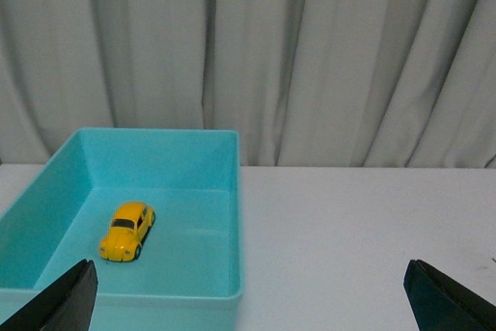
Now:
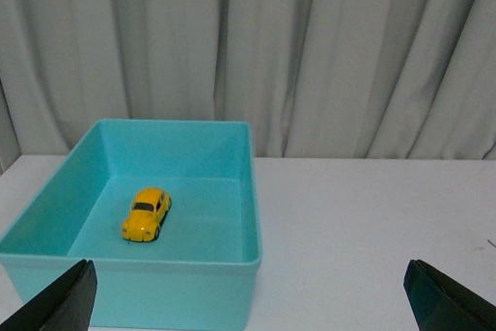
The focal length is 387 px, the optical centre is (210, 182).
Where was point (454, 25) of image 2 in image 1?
[454, 26]
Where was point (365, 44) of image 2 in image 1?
[365, 45]
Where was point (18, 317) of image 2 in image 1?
on the gripper
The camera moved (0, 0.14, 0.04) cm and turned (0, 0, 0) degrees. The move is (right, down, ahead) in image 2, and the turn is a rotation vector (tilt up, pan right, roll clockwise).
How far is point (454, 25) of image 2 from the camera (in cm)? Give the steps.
In image 1: (454, 26)
Lens distortion: small
Corrected for the turn = (454, 26) rotated by (0, 0, 0) degrees = (454, 26)
Disparity in y = 26 - 25 = 1 px, too small to triangulate
Estimated depth ≈ 55.3 cm
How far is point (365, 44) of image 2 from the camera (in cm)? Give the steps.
In image 1: (365, 45)
Lens distortion: small
Corrected for the turn = (365, 45) rotated by (0, 0, 0) degrees = (365, 45)
Disparity in y = 45 - 44 = 1 px, too small to triangulate
Estimated depth ≈ 56.2 cm
